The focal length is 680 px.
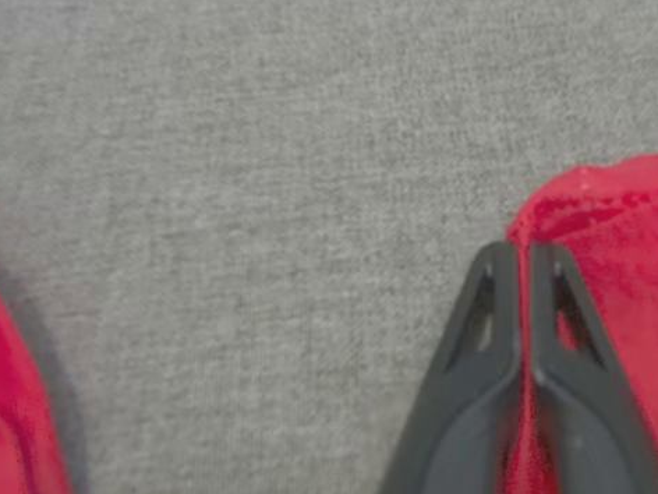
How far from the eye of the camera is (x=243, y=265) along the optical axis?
0.11 meters

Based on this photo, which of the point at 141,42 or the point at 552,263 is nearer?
the point at 552,263

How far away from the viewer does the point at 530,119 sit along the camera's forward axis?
0.357 feet

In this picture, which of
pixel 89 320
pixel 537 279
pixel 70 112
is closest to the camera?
pixel 537 279

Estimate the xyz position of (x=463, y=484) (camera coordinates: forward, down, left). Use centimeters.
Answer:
(6.7, 2.3, -1.3)

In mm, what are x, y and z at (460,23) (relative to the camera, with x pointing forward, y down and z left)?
(125, -42, -24)

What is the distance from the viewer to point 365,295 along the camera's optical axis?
0.10 meters

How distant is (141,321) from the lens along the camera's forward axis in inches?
4.22

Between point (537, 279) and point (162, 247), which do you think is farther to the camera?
point (162, 247)

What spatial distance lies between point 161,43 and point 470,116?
0.203 feet

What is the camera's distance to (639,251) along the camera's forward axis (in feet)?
0.30

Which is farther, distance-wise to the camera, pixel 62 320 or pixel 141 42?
pixel 141 42

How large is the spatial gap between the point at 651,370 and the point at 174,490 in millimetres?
61

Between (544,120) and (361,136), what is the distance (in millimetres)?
30

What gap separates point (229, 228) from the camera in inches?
4.42

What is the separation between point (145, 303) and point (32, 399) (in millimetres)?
19

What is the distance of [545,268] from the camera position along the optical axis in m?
0.09

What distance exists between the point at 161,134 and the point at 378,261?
4.7 cm

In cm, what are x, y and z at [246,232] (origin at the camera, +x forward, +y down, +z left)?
(11.1, -0.2, 1.2)

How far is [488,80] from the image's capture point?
0.379 feet

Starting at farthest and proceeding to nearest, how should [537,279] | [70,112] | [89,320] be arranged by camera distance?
[70,112]
[89,320]
[537,279]

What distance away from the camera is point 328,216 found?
10.9 cm

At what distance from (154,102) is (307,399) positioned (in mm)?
64
